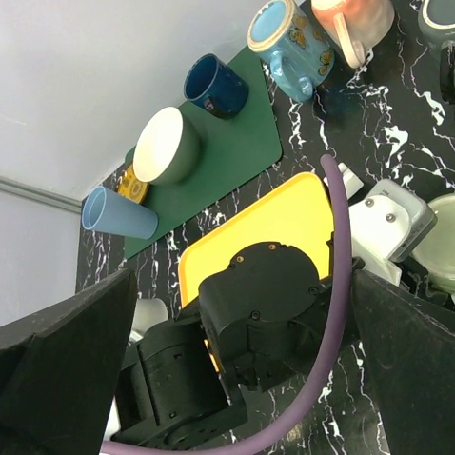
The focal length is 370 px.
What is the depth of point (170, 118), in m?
0.73
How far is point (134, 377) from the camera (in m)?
0.26
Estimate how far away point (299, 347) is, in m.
0.23
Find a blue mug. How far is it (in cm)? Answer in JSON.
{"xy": [297, 52], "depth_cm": 52.0}
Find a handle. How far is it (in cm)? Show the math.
Location: (297, 88)
Edge pixels: (270, 60), (310, 98)
Size in the image = √((310 - 270)² + (98 - 60)²) = 55 px
True size ≈ 8.1 cm
Depth = focal length × true size / size in the image = 370 × 8.1 / 55 = 54.5 cm
